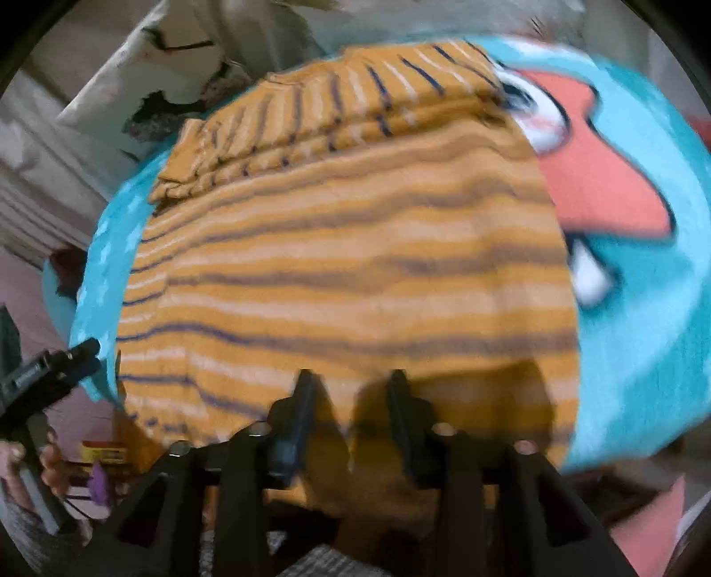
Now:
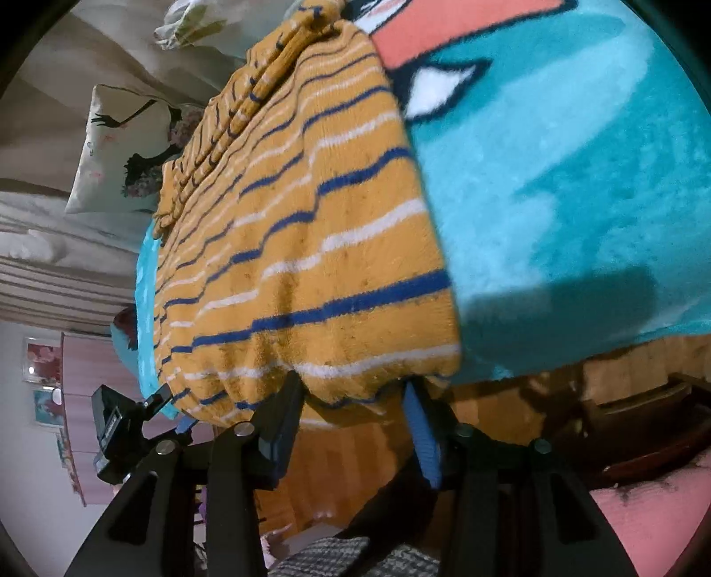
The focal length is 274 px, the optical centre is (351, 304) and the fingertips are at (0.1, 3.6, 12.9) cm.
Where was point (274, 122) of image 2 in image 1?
[430, 188]
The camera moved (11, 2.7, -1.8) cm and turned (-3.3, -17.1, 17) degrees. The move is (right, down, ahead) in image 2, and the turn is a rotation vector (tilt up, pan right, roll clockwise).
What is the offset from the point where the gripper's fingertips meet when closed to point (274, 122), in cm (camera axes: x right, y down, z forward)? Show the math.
Match in image 1: (430, 188)
Lens distortion: too large to triangulate
Depth ≈ 14.7 cm
Right of the camera ≈ -5.1 cm
Down from the camera ≈ -12.1 cm
Offset = (right, down, depth) - fingertips = (-5.1, -12.1, 14.7) - (0.1, 3.6, 12.9) = (-5.2, -15.7, 1.8) cm
Between the fingers? no
